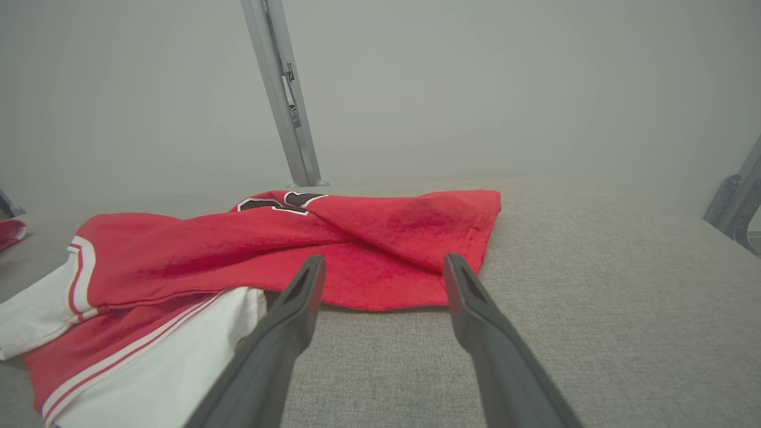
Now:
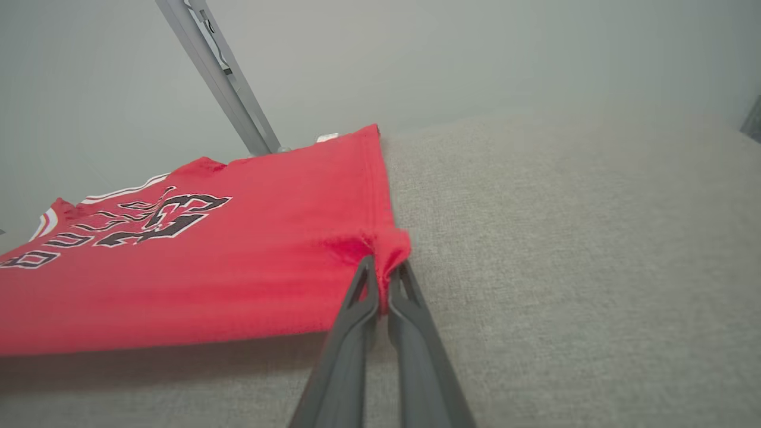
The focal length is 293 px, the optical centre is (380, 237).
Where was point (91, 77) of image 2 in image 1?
[172, 93]
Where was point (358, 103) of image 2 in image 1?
[394, 154]
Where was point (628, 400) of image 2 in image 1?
[620, 335]
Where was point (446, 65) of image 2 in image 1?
[470, 137]
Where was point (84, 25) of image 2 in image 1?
[181, 51]
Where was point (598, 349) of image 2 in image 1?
[601, 310]
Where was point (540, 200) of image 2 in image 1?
[557, 232]
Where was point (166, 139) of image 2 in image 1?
[219, 155]
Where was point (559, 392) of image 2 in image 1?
[580, 328]
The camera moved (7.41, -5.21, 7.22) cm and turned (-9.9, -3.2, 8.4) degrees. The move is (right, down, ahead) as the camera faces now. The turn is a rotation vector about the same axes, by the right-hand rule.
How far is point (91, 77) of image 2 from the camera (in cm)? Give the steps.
Match in image 1: (172, 93)
Lens distortion: too large to triangulate
Estimated depth ~ 53.2 cm
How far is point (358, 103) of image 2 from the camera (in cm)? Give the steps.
Match in image 1: (394, 154)
Lens distortion: small
Without the rotation = (394, 154) rotated by (9.9, 3.2, -8.4) degrees = (395, 93)
Disparity in x = 395 - 358 = 37 px
Pixels from centre = 395 - 380 = 15 px
Depth = (focal length * move right - pixels from centre * move ahead) / disparity = (293 * 7.41 - 15 * 7.22) / 37 = (2171.13 - 108.3) / 37 = 2062.83 / 37 = 55.8 cm
